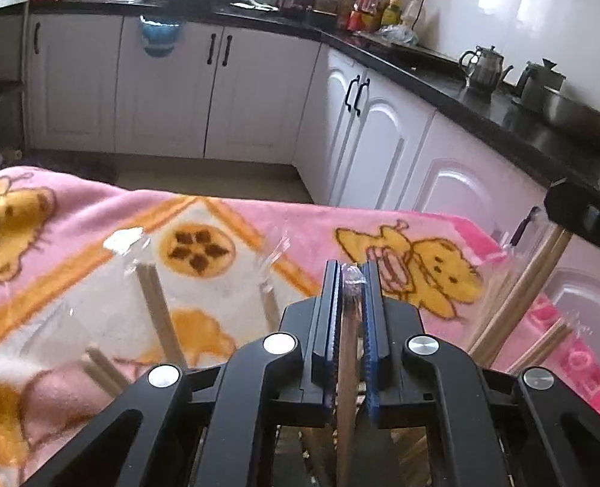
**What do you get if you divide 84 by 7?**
Dividing 84 by 7 gives 12.

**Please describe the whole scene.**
A black gripper is in front of a group of thin wooden sticks, some with clear plastic wrapping at their tips. Behind them is a pink, white and orange cloth with cartoon animals on it. In the background is a kitchen with white cabinets, a dark countertop and metal pots.

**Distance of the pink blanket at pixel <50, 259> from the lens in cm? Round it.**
34 centimeters

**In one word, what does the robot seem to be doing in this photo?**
Grasping

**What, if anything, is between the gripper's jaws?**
A thin wrapped wooden stick

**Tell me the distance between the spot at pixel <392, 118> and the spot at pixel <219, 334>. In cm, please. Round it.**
81 centimeters

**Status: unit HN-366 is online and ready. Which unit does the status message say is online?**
HN-366

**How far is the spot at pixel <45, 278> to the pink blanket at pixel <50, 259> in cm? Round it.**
3 centimeters

